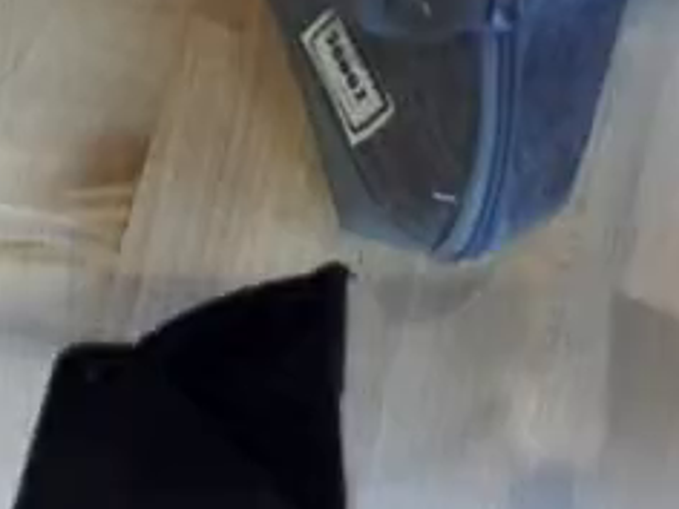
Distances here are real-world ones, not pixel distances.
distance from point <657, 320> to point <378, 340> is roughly 0.091 m
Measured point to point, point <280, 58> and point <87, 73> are 0.062 m apart.
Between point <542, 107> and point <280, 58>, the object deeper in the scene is point <280, 58>.
